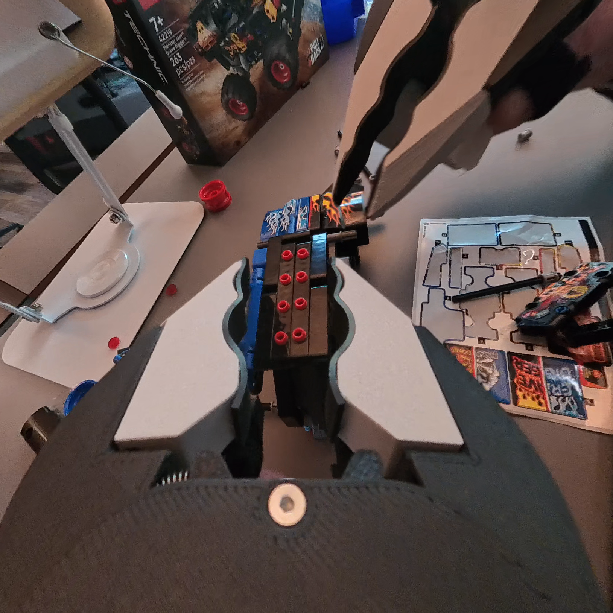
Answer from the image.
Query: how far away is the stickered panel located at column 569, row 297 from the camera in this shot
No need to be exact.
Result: Roughly 0.18 m.
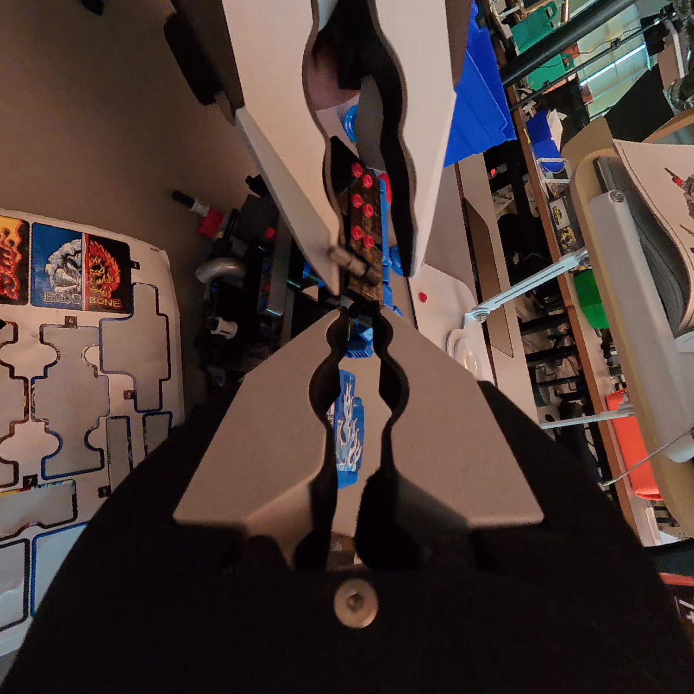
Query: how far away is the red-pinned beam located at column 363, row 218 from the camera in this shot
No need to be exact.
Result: Roughly 0.15 m.
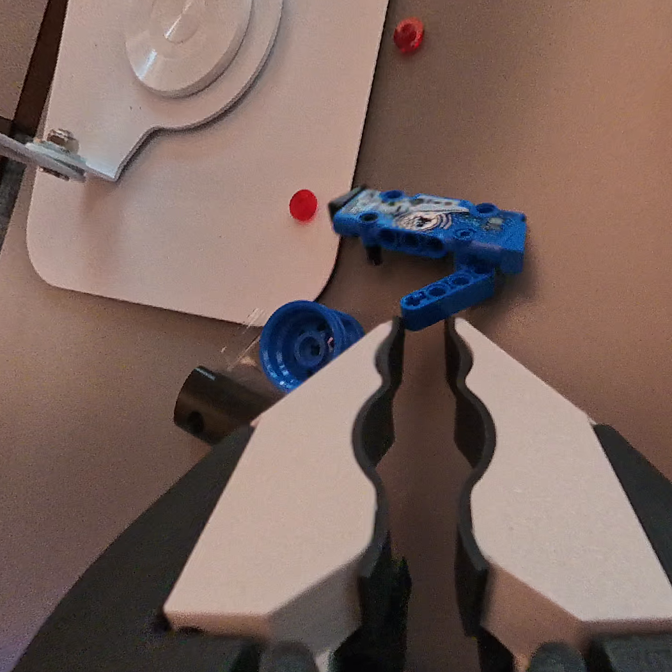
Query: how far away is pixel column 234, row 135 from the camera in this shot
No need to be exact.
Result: Roughly 0.22 m.
